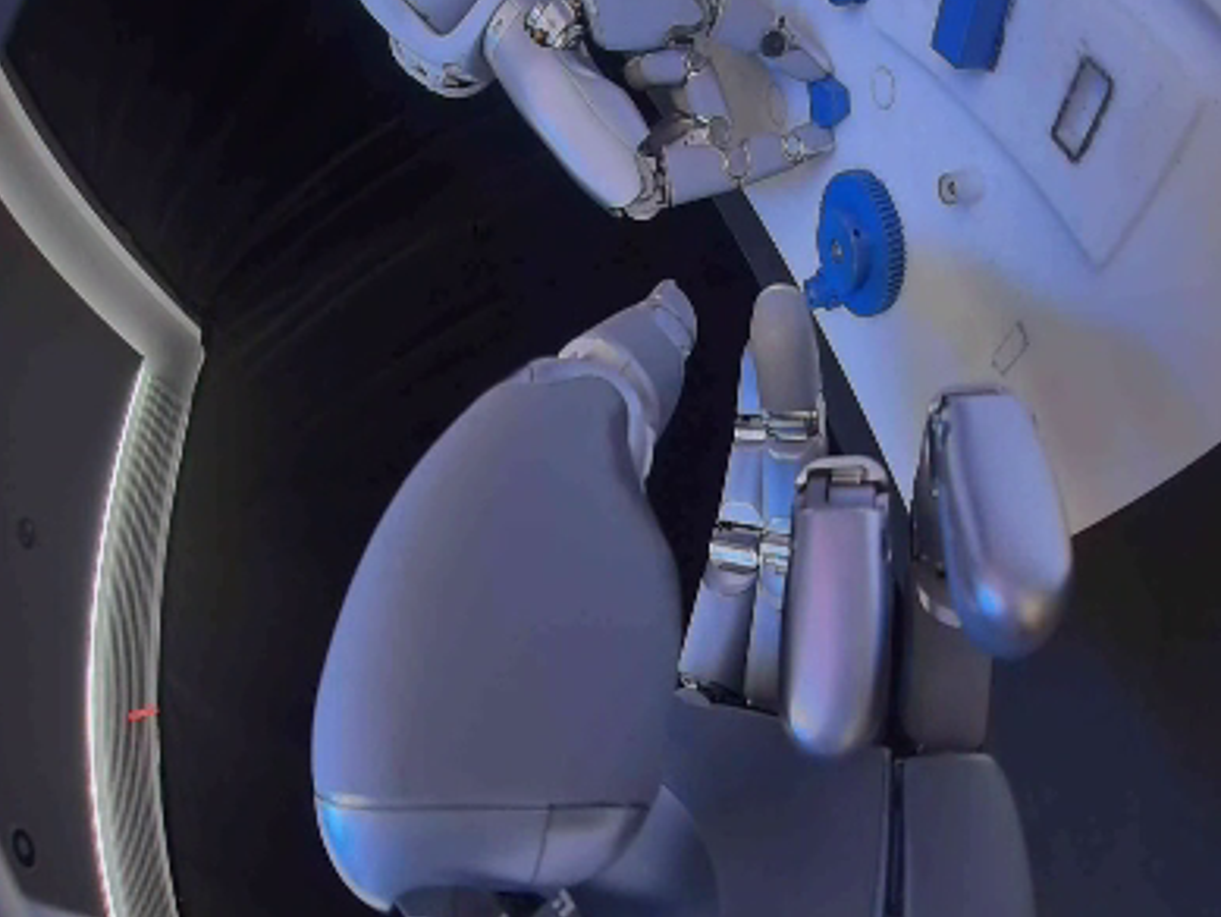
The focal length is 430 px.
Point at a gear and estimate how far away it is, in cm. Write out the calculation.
Location: (858, 243)
Edges: (848, 311), (875, 178)
Span in pixels = √((875 - 848)² + (311 - 178)²) = 136 px
Actual span ≈ 5.8 cm
Distance from the camera = focal length · actual span / span in pixels = 430 · 5.8 / 136 = 18.3 cm
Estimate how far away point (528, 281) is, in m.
0.80
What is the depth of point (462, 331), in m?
0.78
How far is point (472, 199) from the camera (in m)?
0.92
